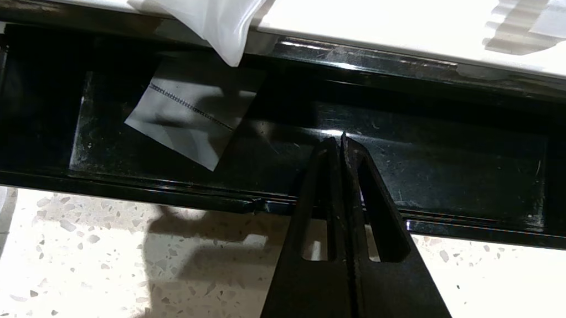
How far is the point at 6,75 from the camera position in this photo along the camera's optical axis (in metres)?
0.112

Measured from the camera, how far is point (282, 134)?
0.493 ft

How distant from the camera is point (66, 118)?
143 millimetres

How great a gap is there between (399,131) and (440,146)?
18mm

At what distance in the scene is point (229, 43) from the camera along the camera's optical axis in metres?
0.080

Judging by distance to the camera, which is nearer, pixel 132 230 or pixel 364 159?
pixel 364 159

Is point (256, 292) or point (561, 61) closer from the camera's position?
point (561, 61)

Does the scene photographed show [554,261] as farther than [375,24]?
Yes

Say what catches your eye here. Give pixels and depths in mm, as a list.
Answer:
- pulled-out drawer (452, 163): 147 mm

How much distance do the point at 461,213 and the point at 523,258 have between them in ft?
0.143

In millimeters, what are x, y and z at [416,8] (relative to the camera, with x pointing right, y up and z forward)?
(37, 42, 97)

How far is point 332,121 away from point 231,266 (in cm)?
7.6

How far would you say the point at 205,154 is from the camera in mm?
150

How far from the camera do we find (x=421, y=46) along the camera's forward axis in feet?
0.315

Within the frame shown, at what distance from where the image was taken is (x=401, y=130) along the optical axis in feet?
0.488

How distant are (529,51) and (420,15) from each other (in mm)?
33

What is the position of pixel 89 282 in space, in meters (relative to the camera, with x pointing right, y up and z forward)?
(-0.081, -0.052, 0.155)

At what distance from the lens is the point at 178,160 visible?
150mm
